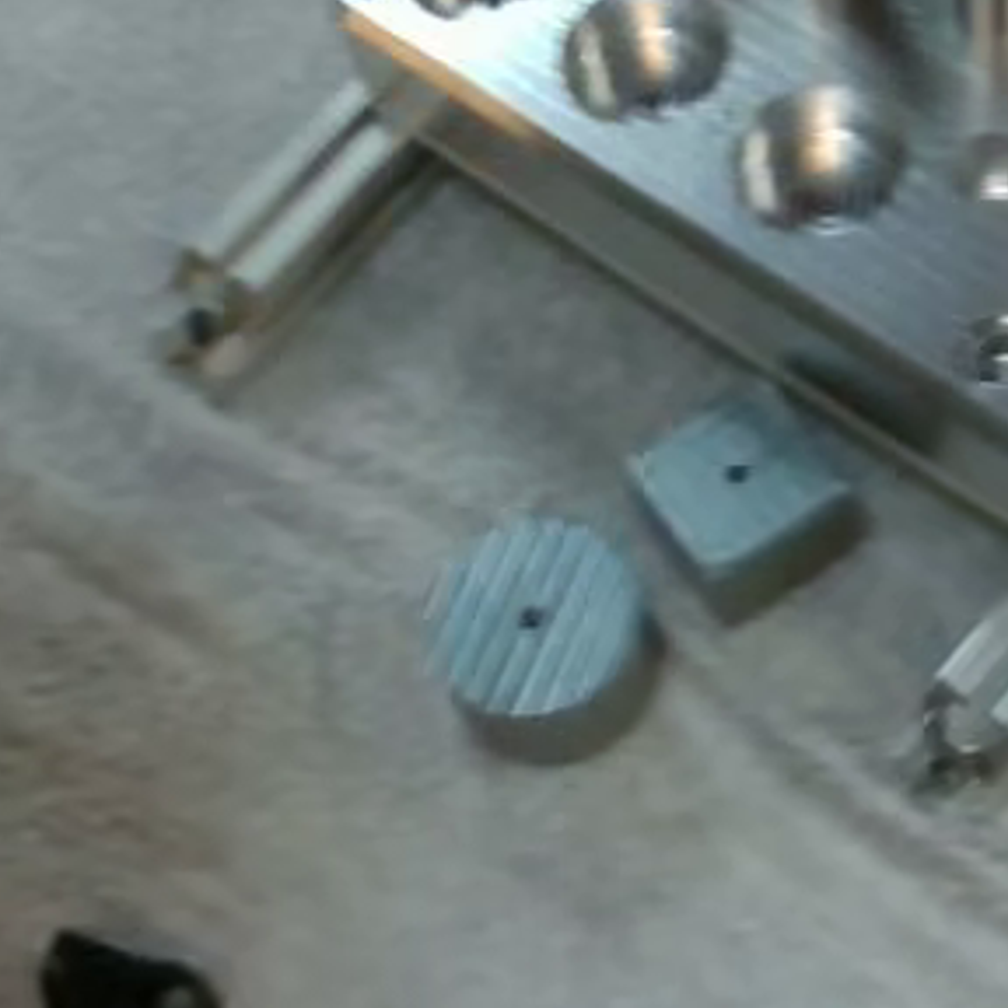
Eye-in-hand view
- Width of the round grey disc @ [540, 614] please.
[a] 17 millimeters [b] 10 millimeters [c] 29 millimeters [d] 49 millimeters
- [d] 49 millimeters
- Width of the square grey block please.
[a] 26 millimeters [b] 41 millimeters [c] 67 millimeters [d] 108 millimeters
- [b] 41 millimeters
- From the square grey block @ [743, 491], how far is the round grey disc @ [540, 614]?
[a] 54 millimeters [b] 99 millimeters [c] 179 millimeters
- [a] 54 millimeters
